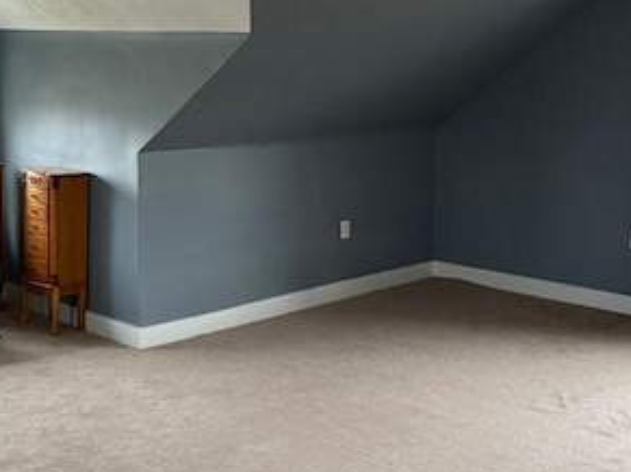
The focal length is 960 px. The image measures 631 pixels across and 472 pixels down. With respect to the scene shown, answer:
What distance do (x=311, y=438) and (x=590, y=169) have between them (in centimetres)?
295

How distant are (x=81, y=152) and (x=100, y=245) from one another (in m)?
0.55

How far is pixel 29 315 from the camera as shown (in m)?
5.76

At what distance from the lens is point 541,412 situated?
428cm

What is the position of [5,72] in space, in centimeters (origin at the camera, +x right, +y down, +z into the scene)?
(-192, -101, 594)

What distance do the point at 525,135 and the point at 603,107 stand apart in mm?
579

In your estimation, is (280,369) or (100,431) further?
(280,369)

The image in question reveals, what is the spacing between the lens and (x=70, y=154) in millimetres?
5499

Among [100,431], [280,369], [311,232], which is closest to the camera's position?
[100,431]

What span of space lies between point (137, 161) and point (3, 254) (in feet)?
4.55

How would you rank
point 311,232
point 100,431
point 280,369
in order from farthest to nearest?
point 311,232 → point 280,369 → point 100,431

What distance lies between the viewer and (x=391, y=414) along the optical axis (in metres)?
4.24

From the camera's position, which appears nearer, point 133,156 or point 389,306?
point 133,156

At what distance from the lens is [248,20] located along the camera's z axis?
14.1 ft

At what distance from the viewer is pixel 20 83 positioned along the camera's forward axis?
5.82 metres

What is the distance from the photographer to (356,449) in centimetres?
387

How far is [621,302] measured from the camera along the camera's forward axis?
595 centimetres

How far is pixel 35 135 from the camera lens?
18.9 ft

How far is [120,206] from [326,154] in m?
1.43

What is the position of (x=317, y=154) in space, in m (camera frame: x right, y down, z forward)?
(0.01, -0.51, 5.97)

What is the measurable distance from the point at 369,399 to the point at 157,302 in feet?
4.62

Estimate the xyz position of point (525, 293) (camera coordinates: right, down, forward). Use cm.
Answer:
(140, 38, 640)
